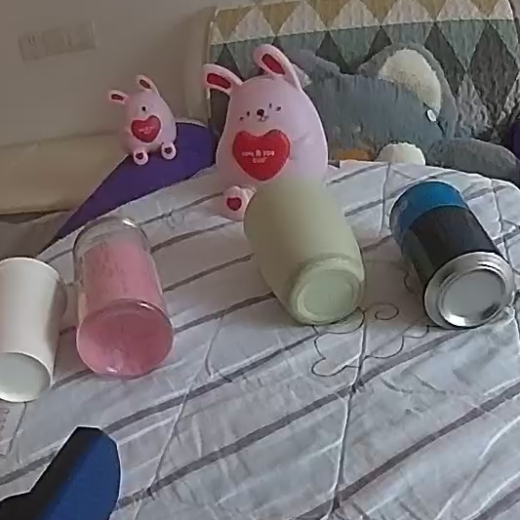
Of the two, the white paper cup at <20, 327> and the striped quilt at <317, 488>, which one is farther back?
white paper cup
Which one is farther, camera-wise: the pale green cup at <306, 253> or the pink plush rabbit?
pink plush rabbit
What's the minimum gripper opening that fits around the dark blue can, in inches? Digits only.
2.3
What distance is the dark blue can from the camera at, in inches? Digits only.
15.5
